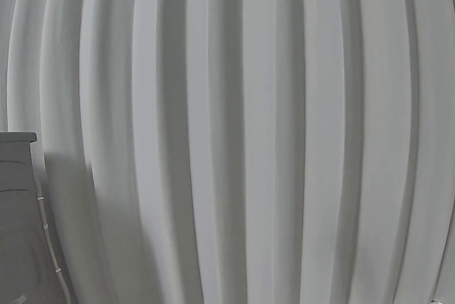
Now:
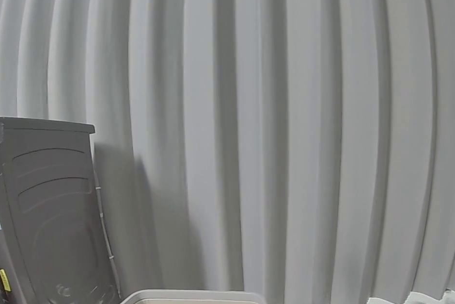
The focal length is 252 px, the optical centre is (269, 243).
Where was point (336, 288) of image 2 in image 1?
[304, 301]
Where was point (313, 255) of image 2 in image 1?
[274, 267]
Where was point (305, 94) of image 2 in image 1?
[260, 86]
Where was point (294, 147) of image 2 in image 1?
[249, 146]
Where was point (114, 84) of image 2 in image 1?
[62, 87]
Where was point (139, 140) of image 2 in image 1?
[88, 146]
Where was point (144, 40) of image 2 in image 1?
[89, 39]
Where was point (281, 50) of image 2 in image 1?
[233, 39]
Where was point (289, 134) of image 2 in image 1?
[243, 132]
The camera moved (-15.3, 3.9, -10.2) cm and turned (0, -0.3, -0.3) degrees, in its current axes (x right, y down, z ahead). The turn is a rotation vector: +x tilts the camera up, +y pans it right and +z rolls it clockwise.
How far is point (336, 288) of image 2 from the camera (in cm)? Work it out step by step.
Match in image 1: (304, 301)
Lens distortion: small
With the camera's turn undone = (304, 301) rotated by (0, 0.3, 0.3) degrees = (305, 301)
Disparity in x = 305 - 336 = -31 px
Pixels from centre = 305 - 269 = 36 px
Depth = (focal length * move right - pixels from centre * move ahead) / disparity = (252 * (-15.3) - 36 * (-10.2)) / (-31) = (-3855.6 - (-367.2)) / (-31) = -3488.4 / (-31) = 112.5 cm
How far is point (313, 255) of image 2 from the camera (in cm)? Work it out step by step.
Match in image 1: (274, 267)
Lens distortion: small
With the camera's turn undone = (274, 267) rotated by (0, 0.3, 0.3) degrees = (275, 267)
Disparity in x = 275 - 313 = -38 px
Pixels from centre = 275 - 269 = 6 px
Depth = (focal length * move right - pixels from centre * move ahead) / disparity = (252 * (-15.3) - 6 * (-10.2)) / (-38) = (-3855.6 - (-61.2)) / (-38) = -3794.4 / (-38) = 99.9 cm
